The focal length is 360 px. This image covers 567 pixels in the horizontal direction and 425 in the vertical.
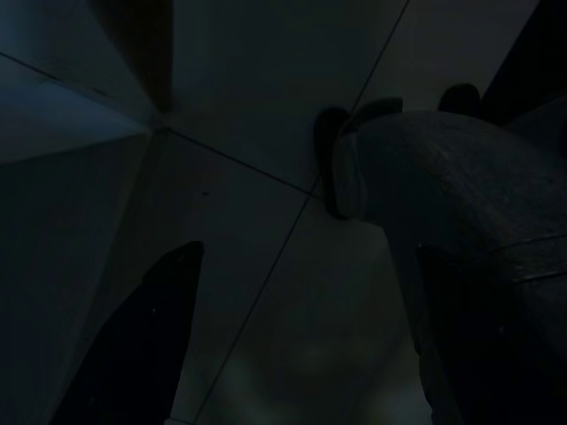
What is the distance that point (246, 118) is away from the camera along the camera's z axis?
566 millimetres

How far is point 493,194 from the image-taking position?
0.140m

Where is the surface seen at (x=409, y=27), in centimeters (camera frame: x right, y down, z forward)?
(19.3, -28.2, 53.8)

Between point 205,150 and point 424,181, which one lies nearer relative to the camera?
point 424,181

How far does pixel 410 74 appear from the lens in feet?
1.832

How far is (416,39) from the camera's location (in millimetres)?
544

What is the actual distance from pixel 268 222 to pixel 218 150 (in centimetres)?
14.9

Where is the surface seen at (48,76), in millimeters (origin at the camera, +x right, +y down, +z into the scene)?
(-343, -197, 512)

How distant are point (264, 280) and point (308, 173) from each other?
0.687 ft

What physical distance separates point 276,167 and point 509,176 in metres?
0.462

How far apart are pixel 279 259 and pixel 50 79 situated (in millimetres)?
449

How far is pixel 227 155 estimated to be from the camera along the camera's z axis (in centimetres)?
58.2

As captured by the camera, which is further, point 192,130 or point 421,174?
point 192,130

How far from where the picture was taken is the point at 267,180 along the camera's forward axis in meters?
0.596

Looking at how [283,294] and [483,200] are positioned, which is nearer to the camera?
[483,200]

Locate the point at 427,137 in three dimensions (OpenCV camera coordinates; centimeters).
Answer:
(7.6, -3.9, 18.7)

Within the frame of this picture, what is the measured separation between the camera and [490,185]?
0.144 metres

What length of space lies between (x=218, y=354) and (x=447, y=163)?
625 millimetres

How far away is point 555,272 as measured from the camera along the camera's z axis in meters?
0.109

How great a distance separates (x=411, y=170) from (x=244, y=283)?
50.7cm

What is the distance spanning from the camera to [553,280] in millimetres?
108
